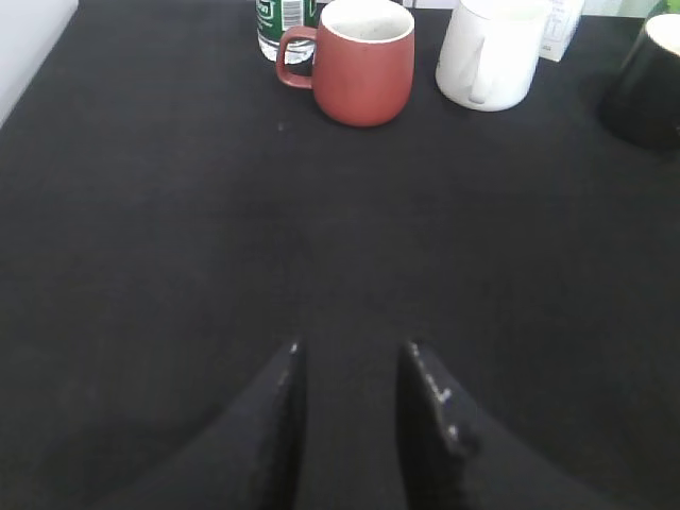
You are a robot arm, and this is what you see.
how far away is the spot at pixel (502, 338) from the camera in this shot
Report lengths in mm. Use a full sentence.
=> In camera coordinates, the spot at pixel (502, 338) has a depth of 326 mm.
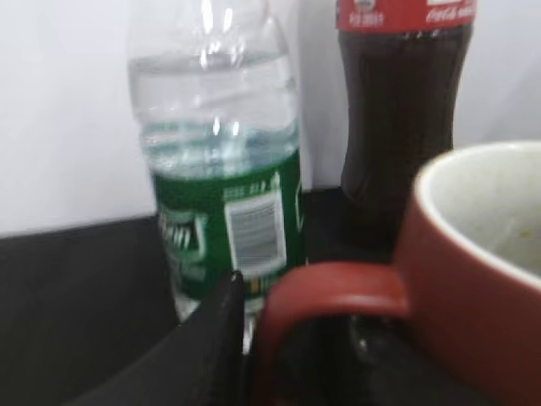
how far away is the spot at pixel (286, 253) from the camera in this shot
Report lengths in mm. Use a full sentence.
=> In camera coordinates, the spot at pixel (286, 253) has a depth of 152 mm.
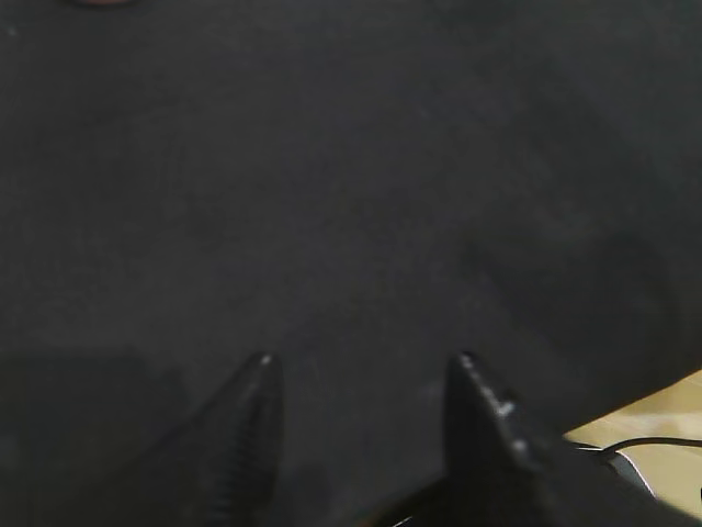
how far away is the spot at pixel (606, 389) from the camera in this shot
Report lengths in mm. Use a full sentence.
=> In camera coordinates, the spot at pixel (606, 389) has a depth of 268 mm.
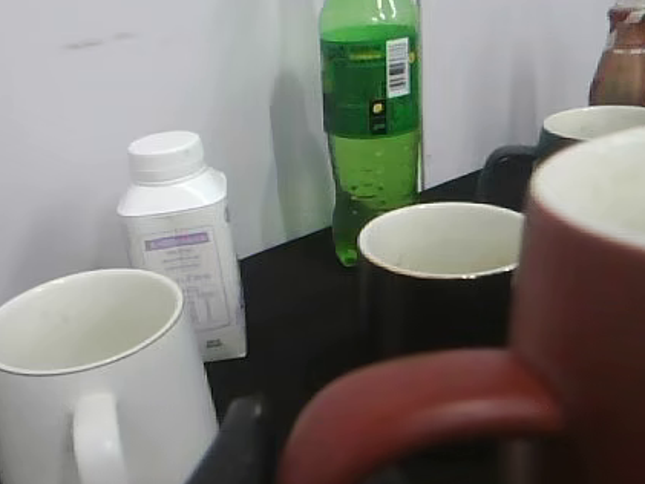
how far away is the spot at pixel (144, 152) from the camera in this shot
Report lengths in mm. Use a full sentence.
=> In camera coordinates, the spot at pixel (144, 152) has a depth of 376 mm.
